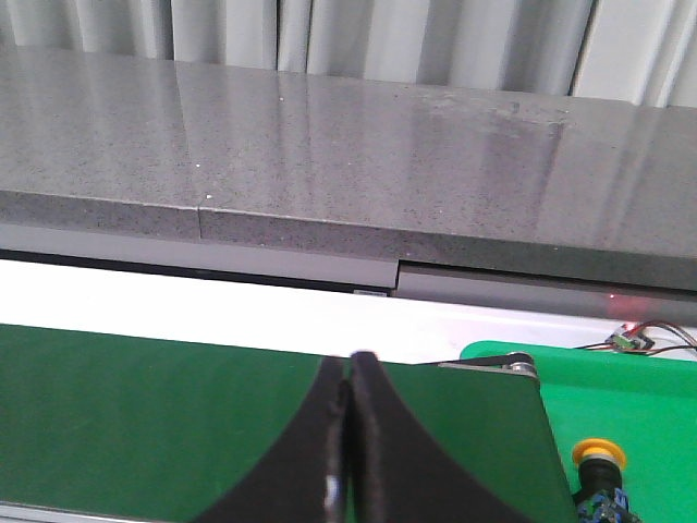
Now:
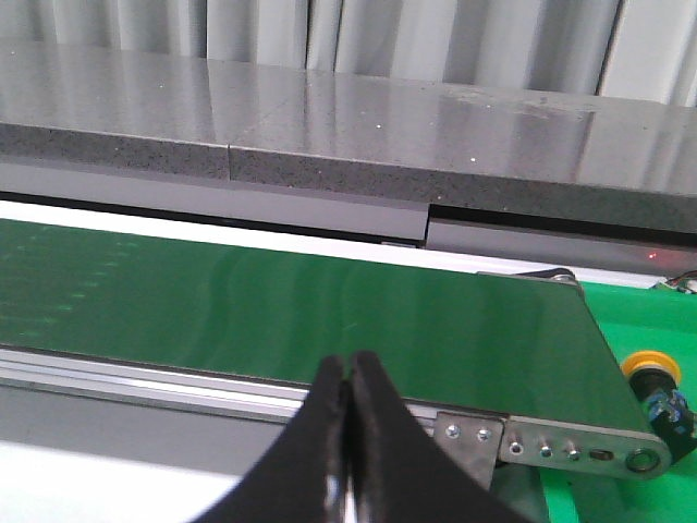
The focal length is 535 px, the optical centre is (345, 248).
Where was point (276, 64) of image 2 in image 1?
[246, 66]
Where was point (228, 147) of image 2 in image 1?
[198, 209]
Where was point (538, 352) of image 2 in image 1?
[491, 473]
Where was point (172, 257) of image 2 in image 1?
[146, 365]
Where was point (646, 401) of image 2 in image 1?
[592, 500]
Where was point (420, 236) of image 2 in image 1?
[391, 285]
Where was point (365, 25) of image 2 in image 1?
[336, 25]
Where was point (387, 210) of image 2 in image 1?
[358, 263]
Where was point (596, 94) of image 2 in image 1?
[570, 91]
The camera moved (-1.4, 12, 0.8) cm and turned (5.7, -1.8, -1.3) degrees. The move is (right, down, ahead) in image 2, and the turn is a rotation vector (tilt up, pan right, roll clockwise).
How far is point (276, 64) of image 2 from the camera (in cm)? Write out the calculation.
Same point in image 1: (246, 66)
Lens distortion: small
With the camera's turn undone = (246, 66) rotated by (-5.7, 1.8, 1.3) degrees = (269, 122)
Parallax in y = 122 - 64 = 58 px
Pixels from centre = 122 - 248 = -126 px
Depth = (focal length × move down - pixels from centre × move ahead) / parallax = (535 × 12 - (-126) × 0.8) / 58 = (6420 - (-100.8)) / 58 = 6520.8 / 58 = 112.4 cm
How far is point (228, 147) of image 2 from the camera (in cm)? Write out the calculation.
Same point in image 1: (198, 209)
Lens distortion: small
With the camera's turn undone = (198, 209) rotated by (-5.7, 1.8, 1.3) degrees = (217, 259)
Parallax in y = 259 - 147 = 112 px
Pixels from centre = 259 - 248 = 11 px
Depth = (focal length × move down - pixels from centre × move ahead) / parallax = (535 × 12 - 11 × 0.8) / 112 = (6420 - 8.8) / 112 = 6411.2 / 112 = 57.2 cm
